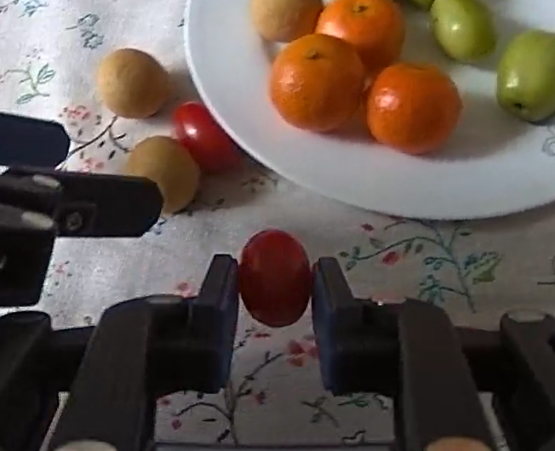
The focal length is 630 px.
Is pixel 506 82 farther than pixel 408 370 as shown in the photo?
Yes

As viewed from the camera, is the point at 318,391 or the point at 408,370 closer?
the point at 408,370

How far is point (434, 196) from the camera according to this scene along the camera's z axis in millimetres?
198

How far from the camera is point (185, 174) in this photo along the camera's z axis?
0.213 m

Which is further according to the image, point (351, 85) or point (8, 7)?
point (8, 7)

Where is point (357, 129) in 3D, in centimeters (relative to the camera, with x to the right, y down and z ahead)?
(2.8, -3.3, 21.7)

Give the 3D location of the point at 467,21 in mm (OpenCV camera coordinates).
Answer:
(71, -73, 218)

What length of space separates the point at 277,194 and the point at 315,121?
1.17 inches

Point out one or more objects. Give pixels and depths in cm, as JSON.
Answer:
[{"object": "red cherry tomato", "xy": [206, 134], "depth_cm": 22.3}]

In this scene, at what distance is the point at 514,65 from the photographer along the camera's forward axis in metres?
0.203

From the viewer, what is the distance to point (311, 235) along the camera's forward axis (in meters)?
0.212

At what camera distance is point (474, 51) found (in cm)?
22.0

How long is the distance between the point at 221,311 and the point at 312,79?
11.4 centimetres

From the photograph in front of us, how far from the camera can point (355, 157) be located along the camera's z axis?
0.690 feet

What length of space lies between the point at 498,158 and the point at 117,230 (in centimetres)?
12.5

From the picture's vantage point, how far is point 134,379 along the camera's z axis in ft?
0.251

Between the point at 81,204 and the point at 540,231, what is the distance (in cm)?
14.2

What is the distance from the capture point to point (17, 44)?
11.21 inches
